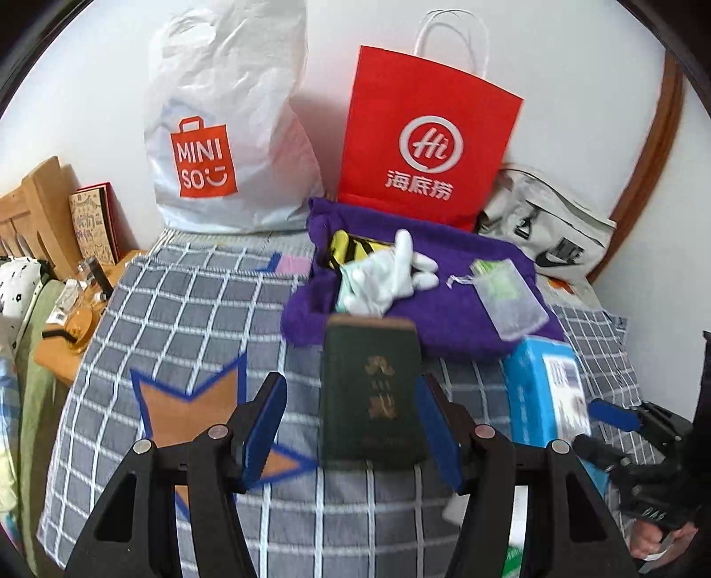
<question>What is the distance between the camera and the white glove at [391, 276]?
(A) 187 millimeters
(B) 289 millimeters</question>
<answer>(B)</answer>
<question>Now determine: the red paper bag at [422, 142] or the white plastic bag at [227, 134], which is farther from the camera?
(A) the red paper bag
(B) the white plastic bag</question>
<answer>(A)</answer>
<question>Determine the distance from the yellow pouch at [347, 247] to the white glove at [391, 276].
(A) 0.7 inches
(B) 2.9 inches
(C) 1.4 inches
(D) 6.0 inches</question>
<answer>(B)</answer>
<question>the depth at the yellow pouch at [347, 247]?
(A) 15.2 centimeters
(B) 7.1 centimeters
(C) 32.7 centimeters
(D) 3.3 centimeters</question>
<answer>(C)</answer>
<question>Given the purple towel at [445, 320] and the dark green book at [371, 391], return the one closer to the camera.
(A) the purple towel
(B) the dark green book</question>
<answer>(B)</answer>
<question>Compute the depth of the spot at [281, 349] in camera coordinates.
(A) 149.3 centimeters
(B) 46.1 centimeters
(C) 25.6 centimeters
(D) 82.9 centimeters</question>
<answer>(C)</answer>
